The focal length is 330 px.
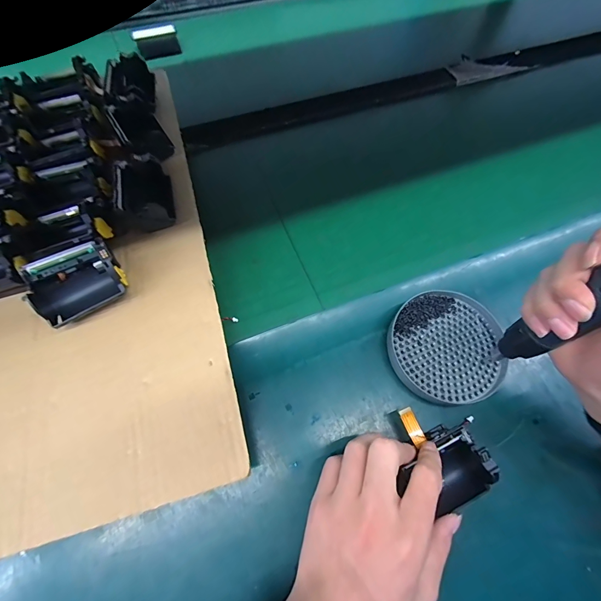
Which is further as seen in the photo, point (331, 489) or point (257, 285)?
point (257, 285)

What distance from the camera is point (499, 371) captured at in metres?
0.331

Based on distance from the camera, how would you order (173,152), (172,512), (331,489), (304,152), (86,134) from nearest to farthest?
1. (331,489)
2. (172,512)
3. (86,134)
4. (173,152)
5. (304,152)

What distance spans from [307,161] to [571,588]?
615 mm

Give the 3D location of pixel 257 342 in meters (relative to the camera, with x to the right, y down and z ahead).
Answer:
(-0.044, 0.043, 0.340)

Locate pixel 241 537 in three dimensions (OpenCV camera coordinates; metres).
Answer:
(-0.049, 0.197, 0.277)

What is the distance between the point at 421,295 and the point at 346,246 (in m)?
0.114

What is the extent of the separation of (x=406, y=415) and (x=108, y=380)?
258 millimetres

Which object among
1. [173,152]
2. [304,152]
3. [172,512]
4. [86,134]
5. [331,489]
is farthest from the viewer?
[304,152]

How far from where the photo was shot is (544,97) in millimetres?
596

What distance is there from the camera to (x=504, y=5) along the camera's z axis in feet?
2.631

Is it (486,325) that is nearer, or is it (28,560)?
(28,560)

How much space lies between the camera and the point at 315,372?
33.1 cm

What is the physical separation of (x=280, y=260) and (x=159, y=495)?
0.260 meters

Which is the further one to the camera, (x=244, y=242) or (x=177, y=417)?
(x=244, y=242)

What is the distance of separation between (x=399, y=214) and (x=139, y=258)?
1.040 feet

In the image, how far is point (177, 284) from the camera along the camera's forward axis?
319 millimetres

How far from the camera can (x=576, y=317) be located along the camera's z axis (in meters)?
0.225

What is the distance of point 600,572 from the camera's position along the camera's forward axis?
0.931ft

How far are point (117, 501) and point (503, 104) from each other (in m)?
0.787

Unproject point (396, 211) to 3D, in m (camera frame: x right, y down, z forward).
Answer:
(0.127, -0.118, 0.441)

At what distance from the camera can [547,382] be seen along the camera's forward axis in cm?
34.0

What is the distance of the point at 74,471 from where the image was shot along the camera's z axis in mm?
242
